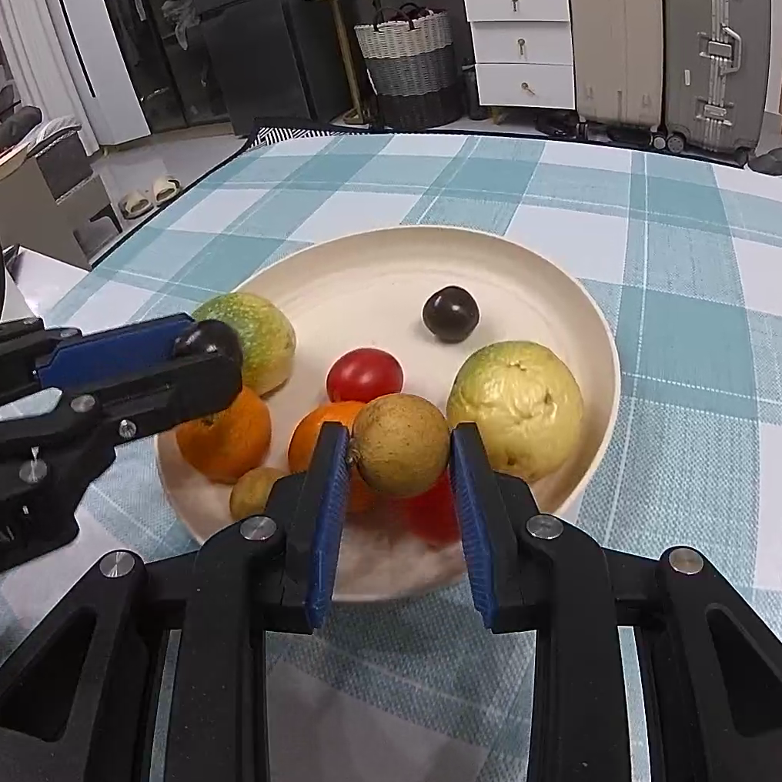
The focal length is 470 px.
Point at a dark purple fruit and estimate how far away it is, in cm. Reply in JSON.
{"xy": [450, 314], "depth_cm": 21.8}
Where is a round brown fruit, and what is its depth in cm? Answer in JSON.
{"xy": [399, 439], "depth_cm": 11.5}
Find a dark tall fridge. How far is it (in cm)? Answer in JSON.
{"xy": [292, 67], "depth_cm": 170.7}
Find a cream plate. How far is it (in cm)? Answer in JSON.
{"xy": [347, 293], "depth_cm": 26.9}
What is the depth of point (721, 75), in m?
1.063
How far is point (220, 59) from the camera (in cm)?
181.9
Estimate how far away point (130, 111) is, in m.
2.437
